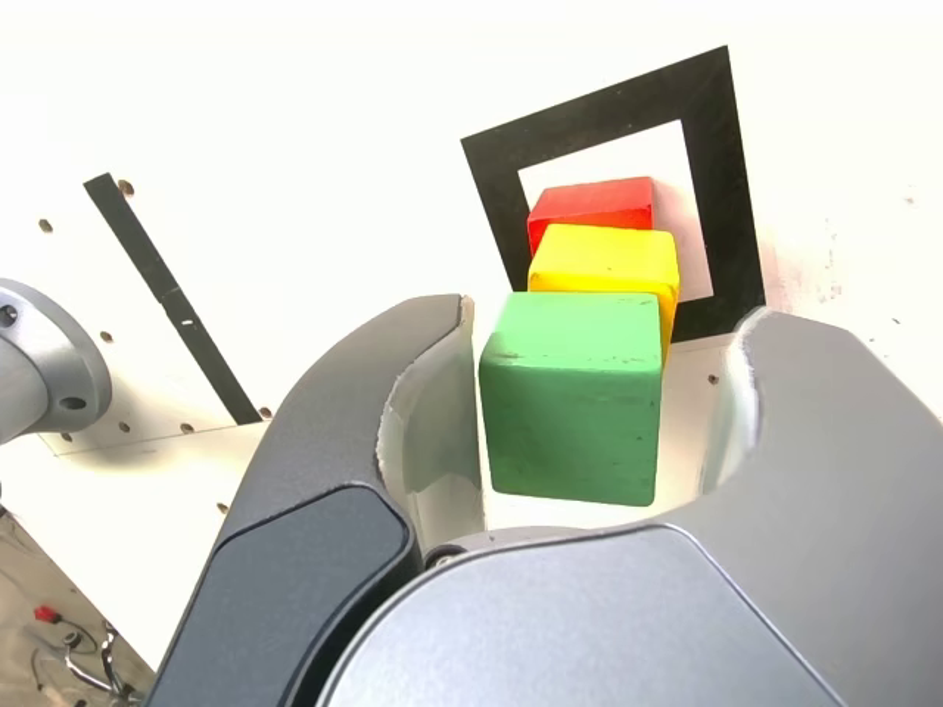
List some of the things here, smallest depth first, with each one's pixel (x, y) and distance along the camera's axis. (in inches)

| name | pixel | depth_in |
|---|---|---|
| yellow cube | [569, 258] | 6.4 |
| red cube | [622, 203] | 7.4 |

